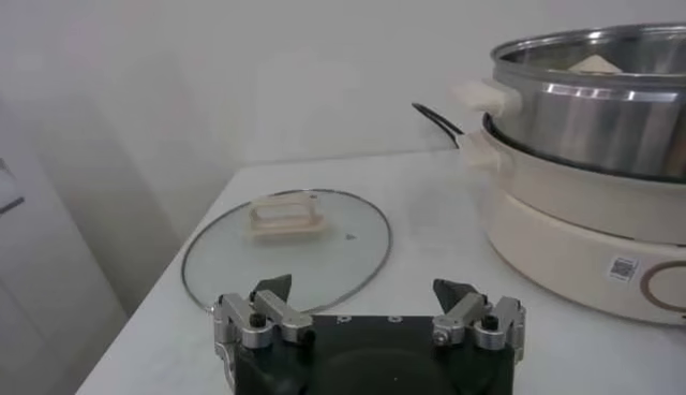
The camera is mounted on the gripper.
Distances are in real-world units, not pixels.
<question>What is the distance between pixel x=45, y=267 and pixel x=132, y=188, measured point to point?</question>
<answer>That's roughly 0.227 metres.</answer>
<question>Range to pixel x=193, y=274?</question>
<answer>It's about 0.446 metres away.</answer>
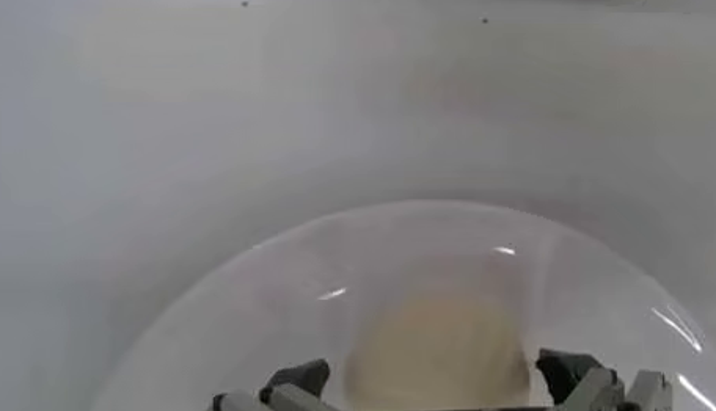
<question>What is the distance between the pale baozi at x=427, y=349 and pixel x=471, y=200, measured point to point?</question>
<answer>That's roughly 0.073 metres.</answer>
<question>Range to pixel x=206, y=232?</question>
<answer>It's about 0.238 metres away.</answer>
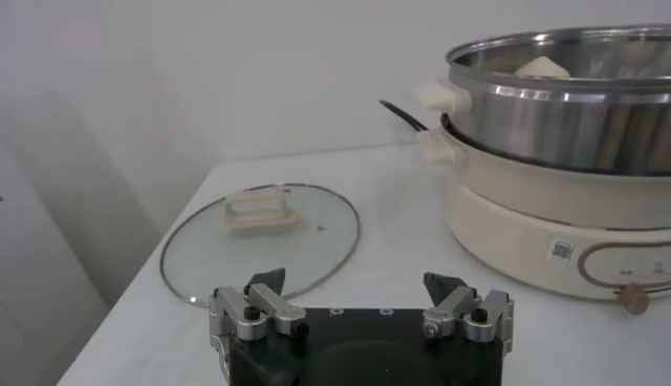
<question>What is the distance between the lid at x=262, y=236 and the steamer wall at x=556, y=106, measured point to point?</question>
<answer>That's roughly 0.375 metres.</answer>
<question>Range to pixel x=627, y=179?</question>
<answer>It's about 0.266 metres away.</answer>
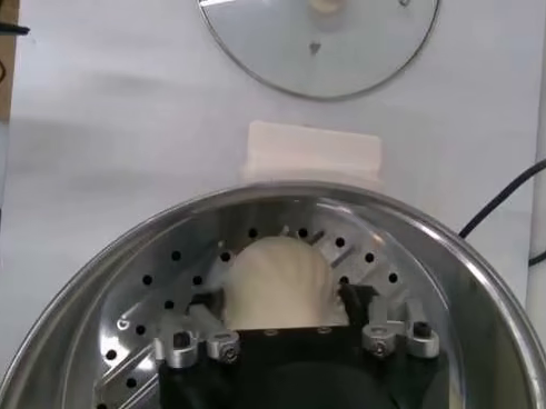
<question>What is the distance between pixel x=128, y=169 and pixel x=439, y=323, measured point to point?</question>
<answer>That's roughly 0.320 metres.</answer>
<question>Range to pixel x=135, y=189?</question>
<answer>It's about 0.380 metres away.</answer>
